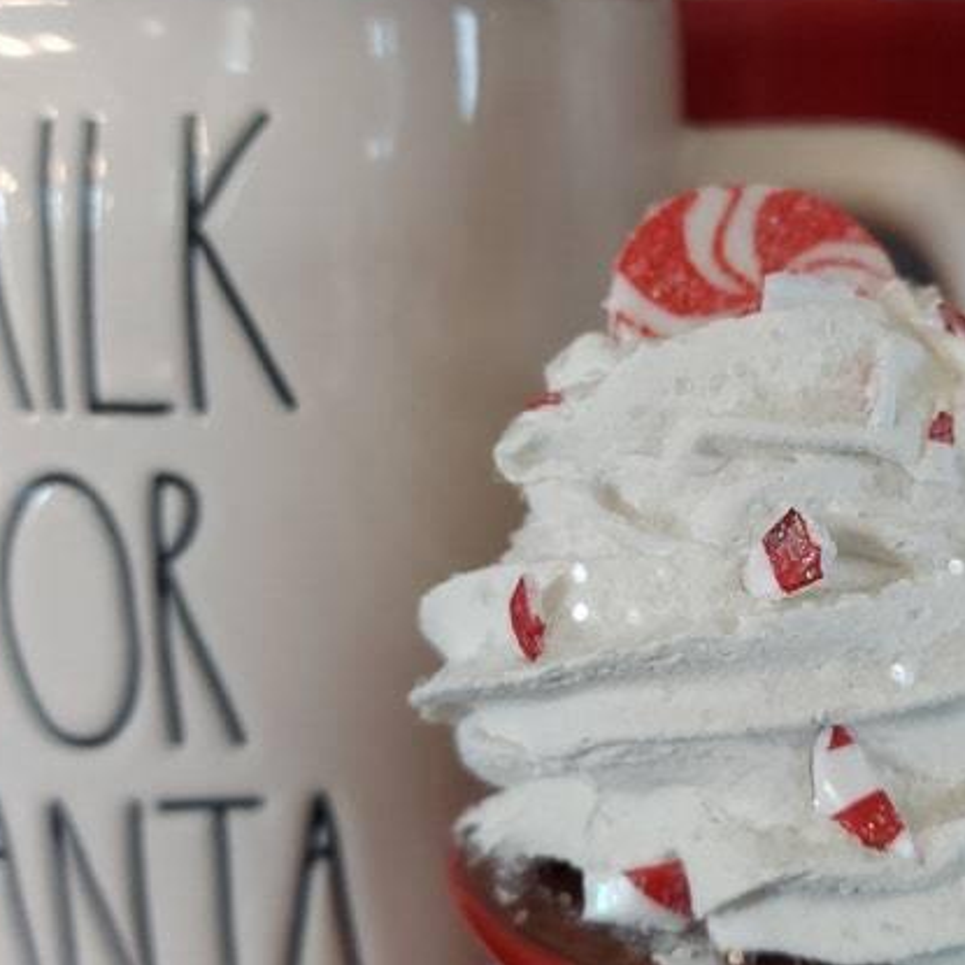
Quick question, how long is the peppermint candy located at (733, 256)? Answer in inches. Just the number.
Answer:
0.9
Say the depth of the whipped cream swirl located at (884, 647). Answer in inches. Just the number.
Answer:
9.3
